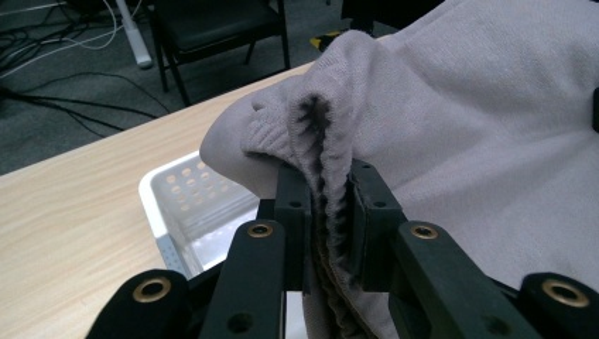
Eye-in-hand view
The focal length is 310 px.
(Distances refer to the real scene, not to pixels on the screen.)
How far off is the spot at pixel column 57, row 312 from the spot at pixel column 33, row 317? Around 1.9 cm
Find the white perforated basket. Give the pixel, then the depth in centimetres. column 184, row 192, 30.1 cm
